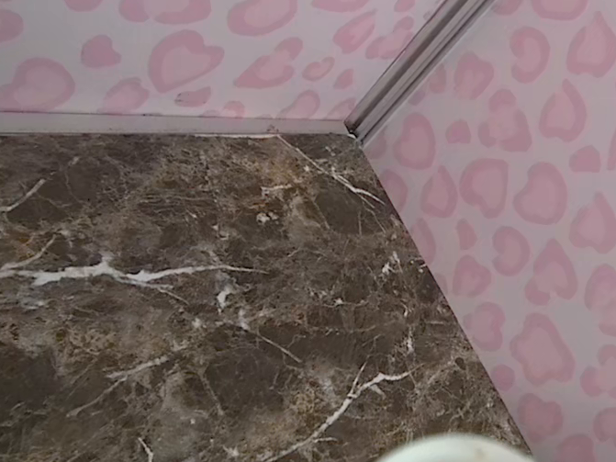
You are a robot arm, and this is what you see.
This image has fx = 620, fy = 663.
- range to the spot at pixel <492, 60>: 29.1 in
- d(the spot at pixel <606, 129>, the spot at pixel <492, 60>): 6.6 in
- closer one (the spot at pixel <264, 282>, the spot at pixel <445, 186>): The spot at pixel <264, 282>
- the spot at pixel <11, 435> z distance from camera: 17.1 in
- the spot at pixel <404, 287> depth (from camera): 28.3 in
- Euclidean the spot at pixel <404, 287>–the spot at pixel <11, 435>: 16.3 in
